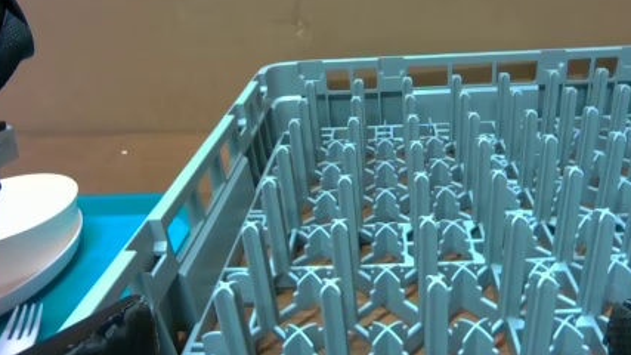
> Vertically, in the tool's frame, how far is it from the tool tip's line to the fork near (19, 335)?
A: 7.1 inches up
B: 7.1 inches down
B
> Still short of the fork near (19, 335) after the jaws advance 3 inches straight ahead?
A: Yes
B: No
A
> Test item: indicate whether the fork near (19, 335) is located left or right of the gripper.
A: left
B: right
A
